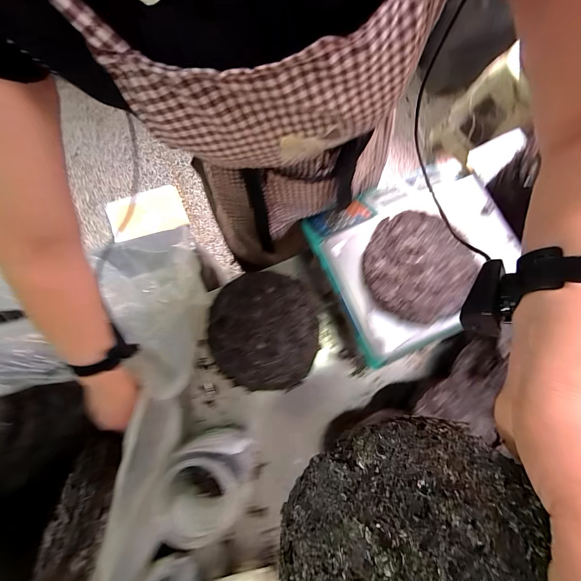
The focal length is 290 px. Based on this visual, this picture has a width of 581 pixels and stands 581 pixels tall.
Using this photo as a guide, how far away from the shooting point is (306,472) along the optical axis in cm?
24.0

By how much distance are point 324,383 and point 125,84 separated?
0.620m

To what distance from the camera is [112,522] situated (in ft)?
1.245

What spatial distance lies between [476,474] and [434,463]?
0.025 metres

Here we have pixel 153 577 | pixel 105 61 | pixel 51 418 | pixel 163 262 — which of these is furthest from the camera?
pixel 163 262

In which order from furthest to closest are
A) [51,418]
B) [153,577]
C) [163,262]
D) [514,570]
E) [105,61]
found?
[163,262]
[153,577]
[51,418]
[105,61]
[514,570]

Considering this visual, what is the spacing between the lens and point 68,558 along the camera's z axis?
13.65 inches

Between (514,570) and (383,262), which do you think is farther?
(383,262)

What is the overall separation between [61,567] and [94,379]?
22.1 cm

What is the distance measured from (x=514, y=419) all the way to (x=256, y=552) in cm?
62.3

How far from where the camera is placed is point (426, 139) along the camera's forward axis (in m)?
1.454

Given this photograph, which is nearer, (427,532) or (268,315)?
(427,532)

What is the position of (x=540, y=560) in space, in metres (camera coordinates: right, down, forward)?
(0.141, 0.152, 0.166)

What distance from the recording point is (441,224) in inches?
20.35

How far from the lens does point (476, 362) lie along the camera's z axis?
600mm

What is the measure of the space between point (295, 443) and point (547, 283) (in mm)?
569

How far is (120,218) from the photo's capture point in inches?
54.04

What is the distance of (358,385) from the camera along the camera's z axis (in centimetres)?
66.4

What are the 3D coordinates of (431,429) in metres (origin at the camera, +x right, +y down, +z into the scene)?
(0.103, 0.101, 0.214)

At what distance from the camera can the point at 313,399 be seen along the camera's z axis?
0.671 meters

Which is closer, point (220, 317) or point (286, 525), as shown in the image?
point (286, 525)

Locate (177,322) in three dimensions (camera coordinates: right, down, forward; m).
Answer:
(-0.207, 0.058, 0.540)

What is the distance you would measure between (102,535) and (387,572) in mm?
367
